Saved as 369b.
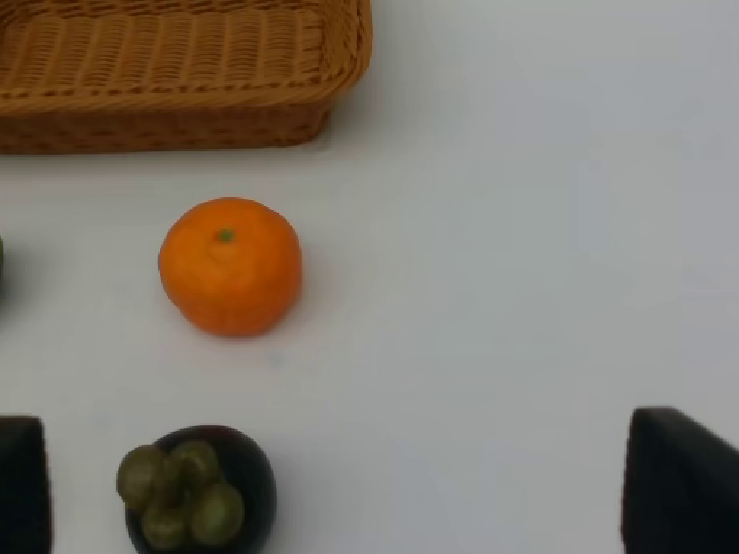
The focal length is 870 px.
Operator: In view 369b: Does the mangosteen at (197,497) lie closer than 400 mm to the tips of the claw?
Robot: yes
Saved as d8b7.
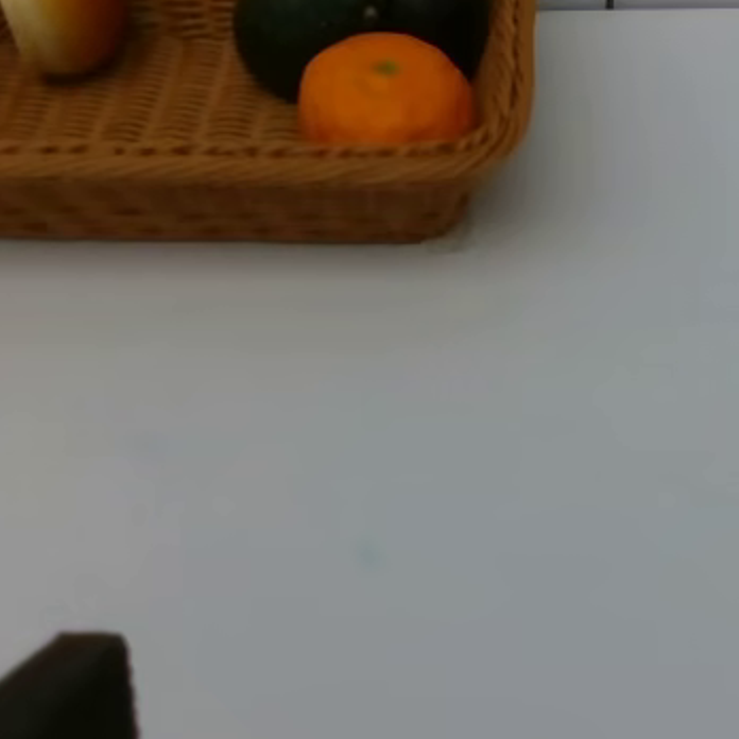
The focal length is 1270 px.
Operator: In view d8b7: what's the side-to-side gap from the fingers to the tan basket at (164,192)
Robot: left: 147 mm
